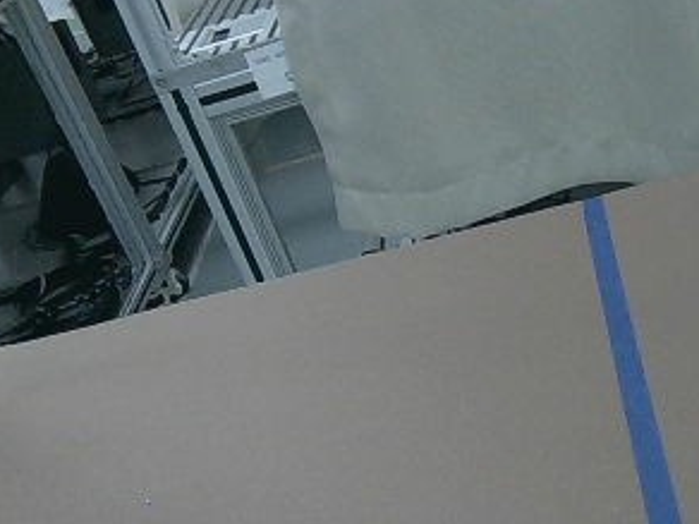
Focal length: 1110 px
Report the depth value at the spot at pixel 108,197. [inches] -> Roughly 98 inches from the viewpoint.
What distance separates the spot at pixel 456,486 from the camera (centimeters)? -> The depth is 39 centimeters.
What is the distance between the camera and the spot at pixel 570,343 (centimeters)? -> I'd say 44 centimeters.
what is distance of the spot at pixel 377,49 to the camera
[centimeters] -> Roughly 108 centimeters from the viewpoint.
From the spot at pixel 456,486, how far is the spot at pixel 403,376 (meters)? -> 0.08 meters or so.
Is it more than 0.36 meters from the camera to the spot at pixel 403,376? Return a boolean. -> True
